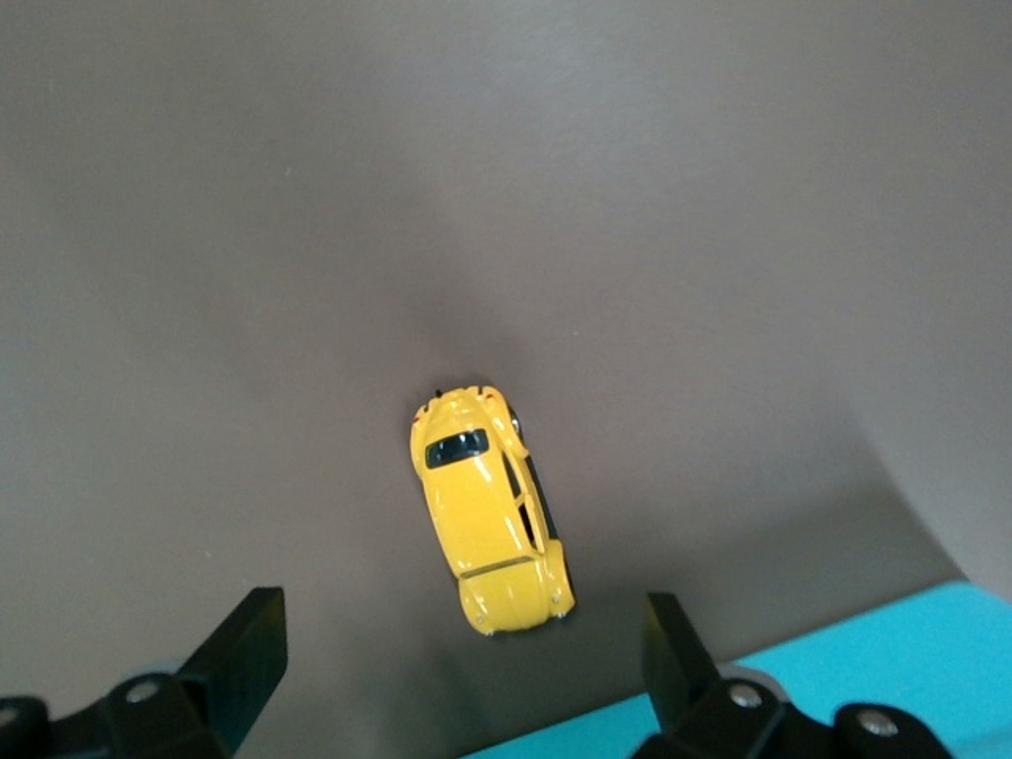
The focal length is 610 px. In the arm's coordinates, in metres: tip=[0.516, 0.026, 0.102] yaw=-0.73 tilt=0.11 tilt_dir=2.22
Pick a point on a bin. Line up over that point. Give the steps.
Bin: at (886, 680)
Spot straight below the gripper: (501, 515)
Error right in the picture ≈ 0.136 m
Error up in the picture ≈ -0.050 m
Picture right, in the arm's axes = (cos(yaw), sin(yaw)) = (cos(-0.73), sin(-0.73)) = (0.745, -0.667)
Picture up, in the arm's axes = (-sin(yaw), cos(yaw)) = (0.667, 0.745)
Move = error right × picture right + error up × picture up = 0.136 × (0.745, -0.667) + (-0.050) × (0.667, 0.745) = (0.068, -0.128) m
Target = tip + move = (0.516, 0.026) + (0.068, -0.128) = (0.584, -0.102) m
Length of the move = √(0.068² + (-0.128)²) = 0.145 m
Already lined up (within 0.02 m)? 0.145 ≥ 0.02, so no
